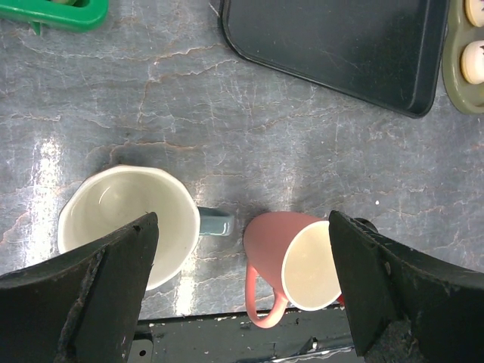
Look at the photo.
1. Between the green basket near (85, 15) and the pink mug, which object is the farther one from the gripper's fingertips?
green basket
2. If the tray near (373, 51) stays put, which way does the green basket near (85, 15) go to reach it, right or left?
right
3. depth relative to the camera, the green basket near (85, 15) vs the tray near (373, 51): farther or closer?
closer
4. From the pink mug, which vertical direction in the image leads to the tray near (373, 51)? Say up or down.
up
